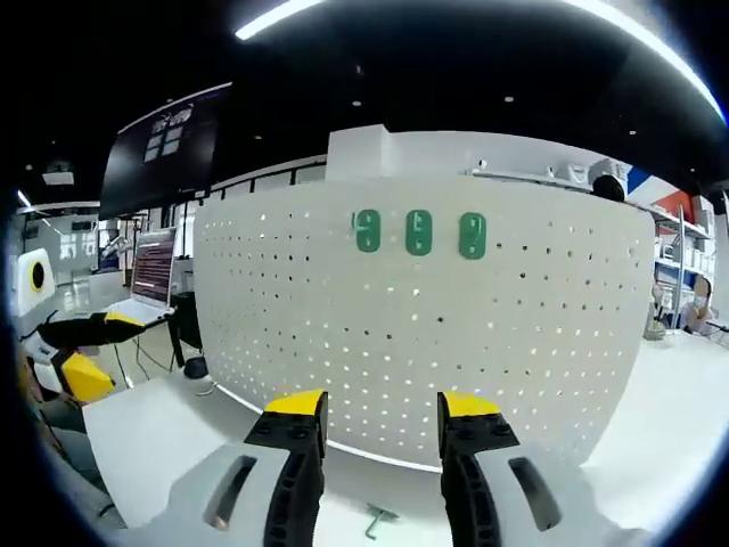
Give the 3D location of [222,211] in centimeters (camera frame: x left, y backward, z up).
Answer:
(24.7, -31.9, 11.1)

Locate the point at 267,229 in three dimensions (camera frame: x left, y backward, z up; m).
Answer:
(0.143, -0.287, 0.066)

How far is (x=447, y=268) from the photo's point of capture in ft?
0.726

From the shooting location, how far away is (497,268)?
0.674 feet

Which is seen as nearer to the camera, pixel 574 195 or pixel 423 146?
pixel 574 195

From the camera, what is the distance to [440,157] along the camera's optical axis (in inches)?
97.73

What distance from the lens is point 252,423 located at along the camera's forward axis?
319 millimetres

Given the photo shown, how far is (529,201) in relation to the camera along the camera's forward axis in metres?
0.186

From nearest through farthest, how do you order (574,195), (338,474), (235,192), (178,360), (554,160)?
(574,195) < (338,474) < (178,360) < (554,160) < (235,192)

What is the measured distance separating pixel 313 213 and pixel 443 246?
0.147 meters

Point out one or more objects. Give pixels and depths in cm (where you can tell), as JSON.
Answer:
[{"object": "laptop", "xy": [148, 285]}, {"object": "monitor", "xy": [165, 148]}, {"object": "white pegboard mounting plate", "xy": [456, 331], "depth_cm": 22.6}]

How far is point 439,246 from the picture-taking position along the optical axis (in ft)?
0.725

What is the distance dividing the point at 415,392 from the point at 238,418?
31.6 centimetres

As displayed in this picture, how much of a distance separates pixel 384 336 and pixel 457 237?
0.412ft

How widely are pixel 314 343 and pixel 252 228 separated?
0.178 m

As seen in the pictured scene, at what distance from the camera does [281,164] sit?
3.667m

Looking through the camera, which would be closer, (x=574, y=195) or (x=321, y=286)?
(x=574, y=195)

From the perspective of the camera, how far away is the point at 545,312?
19.3 cm
